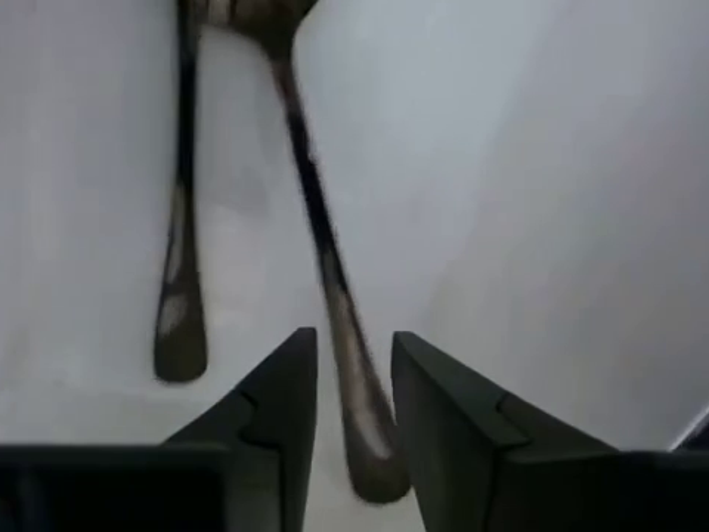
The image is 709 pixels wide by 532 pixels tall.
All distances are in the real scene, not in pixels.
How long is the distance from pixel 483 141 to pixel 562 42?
0.105 feet

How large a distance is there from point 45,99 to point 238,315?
77 mm

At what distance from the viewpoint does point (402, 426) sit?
0.095 meters

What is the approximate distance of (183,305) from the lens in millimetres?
139

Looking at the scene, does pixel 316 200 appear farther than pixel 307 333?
Yes

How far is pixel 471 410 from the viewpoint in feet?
0.226

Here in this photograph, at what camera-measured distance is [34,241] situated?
0.385 ft

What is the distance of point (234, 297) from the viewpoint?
0.469ft

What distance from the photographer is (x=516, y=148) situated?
14.7cm

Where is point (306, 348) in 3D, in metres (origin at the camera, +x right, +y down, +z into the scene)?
(-0.009, 0.016, 0.092)

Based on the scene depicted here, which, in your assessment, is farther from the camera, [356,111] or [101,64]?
[356,111]

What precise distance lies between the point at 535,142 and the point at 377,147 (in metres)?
0.050

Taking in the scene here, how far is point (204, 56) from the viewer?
10.9 centimetres

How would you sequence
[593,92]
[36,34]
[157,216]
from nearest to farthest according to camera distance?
1. [36,34]
2. [157,216]
3. [593,92]

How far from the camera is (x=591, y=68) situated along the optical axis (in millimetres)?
143

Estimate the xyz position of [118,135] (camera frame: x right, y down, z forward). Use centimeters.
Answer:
(-5.7, -3.2, 11.1)

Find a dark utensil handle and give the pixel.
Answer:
[334, 296]
